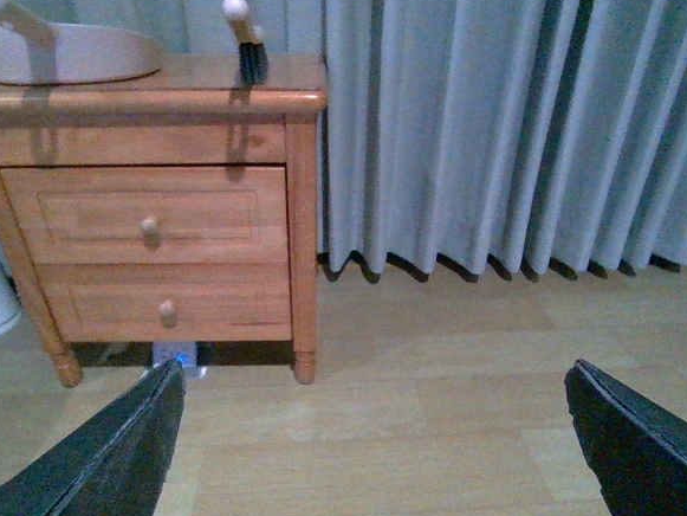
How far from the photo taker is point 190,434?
0.77 m

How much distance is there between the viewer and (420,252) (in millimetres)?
1128

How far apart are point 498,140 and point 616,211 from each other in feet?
1.16

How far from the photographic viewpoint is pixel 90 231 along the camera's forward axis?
0.68 m

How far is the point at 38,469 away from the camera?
67 mm

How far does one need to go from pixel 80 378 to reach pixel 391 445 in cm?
56.7

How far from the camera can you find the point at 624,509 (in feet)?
0.27

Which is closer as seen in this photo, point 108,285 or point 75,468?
point 75,468

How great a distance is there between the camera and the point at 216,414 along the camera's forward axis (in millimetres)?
814

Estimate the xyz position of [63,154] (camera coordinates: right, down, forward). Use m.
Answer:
(-0.375, -0.139, 0.622)

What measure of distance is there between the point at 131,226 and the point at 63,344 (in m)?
0.28

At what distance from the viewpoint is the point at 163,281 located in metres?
0.72

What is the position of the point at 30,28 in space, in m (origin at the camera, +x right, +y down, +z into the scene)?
(-0.369, -0.270, 0.550)

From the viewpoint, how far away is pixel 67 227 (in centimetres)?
67.5

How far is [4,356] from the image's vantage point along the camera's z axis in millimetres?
911

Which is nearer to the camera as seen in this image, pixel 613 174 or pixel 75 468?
pixel 75 468

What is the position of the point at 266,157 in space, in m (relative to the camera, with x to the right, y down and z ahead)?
(-0.104, -0.135, 0.640)

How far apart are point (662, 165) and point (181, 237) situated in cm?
101.3

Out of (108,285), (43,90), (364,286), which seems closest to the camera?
(43,90)

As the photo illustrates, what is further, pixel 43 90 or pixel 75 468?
pixel 43 90

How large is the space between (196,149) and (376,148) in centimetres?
43.6

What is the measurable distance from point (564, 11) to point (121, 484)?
102.9 centimetres

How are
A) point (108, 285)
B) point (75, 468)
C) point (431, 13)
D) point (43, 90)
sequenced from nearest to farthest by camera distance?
point (75, 468) → point (43, 90) → point (108, 285) → point (431, 13)
